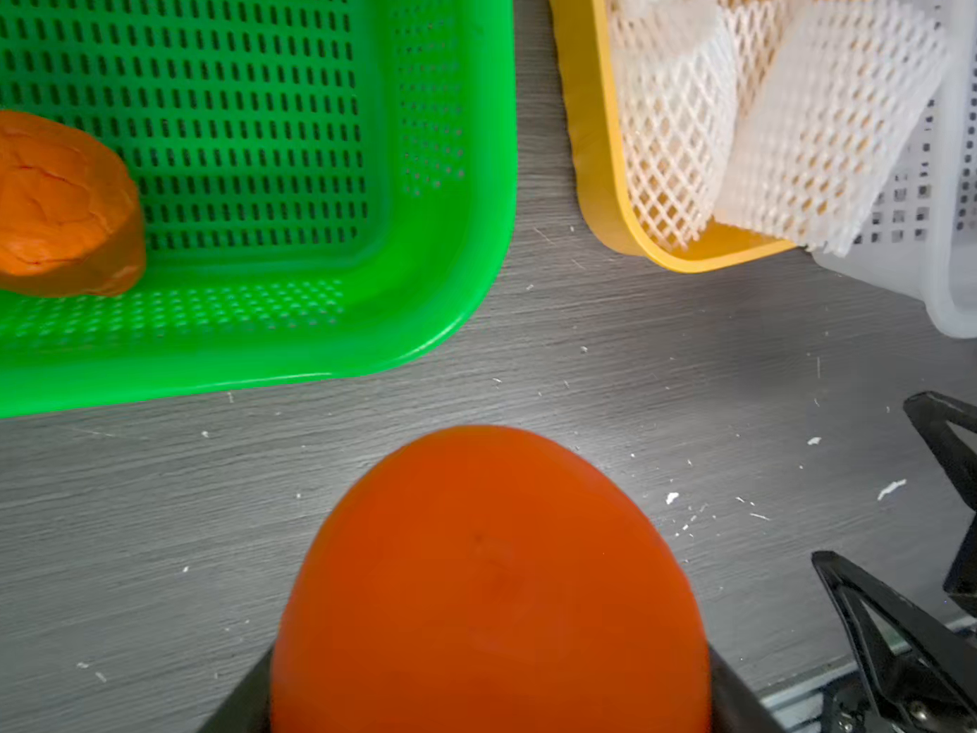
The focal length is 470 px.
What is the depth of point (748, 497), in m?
0.367
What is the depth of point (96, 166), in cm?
17.9
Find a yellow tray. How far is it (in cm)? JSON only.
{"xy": [728, 247], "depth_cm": 24.8}
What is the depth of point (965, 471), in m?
0.237
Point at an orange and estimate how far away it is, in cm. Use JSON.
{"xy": [23, 196], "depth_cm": 16.1}
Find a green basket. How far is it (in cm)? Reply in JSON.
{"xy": [300, 108], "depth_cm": 23.3}
